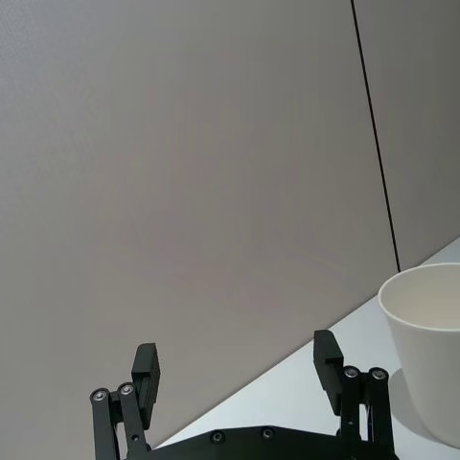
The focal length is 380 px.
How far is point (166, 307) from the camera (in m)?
0.337
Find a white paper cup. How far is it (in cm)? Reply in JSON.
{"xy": [454, 356], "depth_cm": 23.7}
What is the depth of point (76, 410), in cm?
30.6
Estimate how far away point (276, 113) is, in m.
0.372
